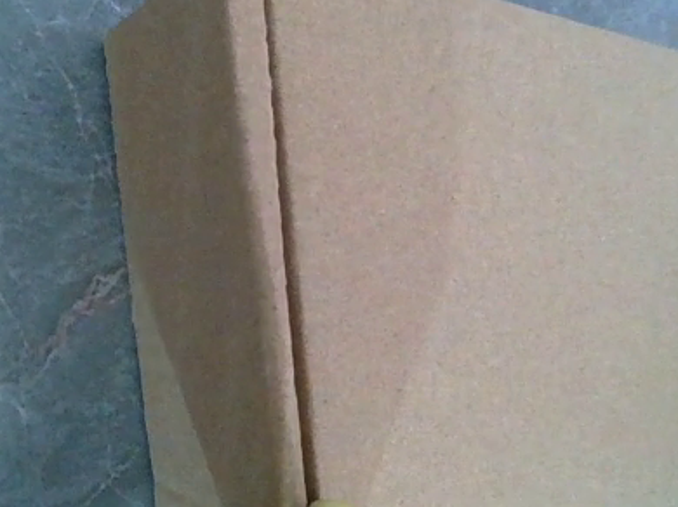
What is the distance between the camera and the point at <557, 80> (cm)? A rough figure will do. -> It's roughly 14 cm from the lens.
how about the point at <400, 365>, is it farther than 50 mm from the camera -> yes
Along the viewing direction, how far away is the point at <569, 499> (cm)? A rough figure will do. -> The camera is 14 cm from the point at <569, 499>.
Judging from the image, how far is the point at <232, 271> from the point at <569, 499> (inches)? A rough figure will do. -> 3 in or so.
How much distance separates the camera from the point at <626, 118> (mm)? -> I'd say 160 mm.
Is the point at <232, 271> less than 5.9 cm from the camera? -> no
